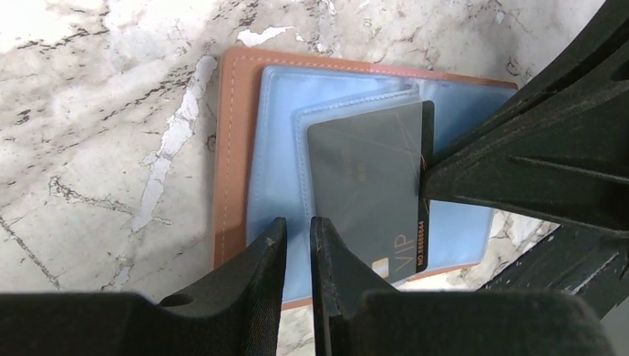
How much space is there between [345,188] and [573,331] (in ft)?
0.416

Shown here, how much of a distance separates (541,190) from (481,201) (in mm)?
23

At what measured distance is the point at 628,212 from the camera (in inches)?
5.83

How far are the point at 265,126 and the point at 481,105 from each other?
0.111m

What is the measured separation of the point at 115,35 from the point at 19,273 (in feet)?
0.255

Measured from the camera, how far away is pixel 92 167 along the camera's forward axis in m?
0.122

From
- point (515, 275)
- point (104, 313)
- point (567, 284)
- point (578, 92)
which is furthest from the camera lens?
point (567, 284)

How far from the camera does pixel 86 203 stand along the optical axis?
0.407ft

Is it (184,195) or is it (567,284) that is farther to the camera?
(567,284)

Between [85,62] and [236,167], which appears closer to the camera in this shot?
[85,62]

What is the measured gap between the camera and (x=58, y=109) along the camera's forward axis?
0.376 feet

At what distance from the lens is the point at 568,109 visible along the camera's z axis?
13.4 cm

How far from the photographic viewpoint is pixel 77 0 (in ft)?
0.363

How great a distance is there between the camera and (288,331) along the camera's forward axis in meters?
0.175

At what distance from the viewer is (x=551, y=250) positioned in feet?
0.905

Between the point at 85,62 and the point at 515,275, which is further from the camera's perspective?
the point at 515,275

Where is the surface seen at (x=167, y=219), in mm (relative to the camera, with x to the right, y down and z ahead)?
(-51, 15, 138)

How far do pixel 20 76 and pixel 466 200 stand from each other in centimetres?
16.1

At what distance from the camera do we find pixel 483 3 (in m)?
0.188

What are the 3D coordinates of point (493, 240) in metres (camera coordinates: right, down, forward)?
(0.108, 0.038, 0.237)

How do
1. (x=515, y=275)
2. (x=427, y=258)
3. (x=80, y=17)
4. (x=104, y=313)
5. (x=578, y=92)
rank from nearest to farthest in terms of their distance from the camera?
1. (x=104, y=313)
2. (x=80, y=17)
3. (x=578, y=92)
4. (x=427, y=258)
5. (x=515, y=275)

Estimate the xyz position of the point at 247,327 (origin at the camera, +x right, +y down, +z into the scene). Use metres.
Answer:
(-0.011, 0.025, 0.066)

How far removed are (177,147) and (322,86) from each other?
56mm
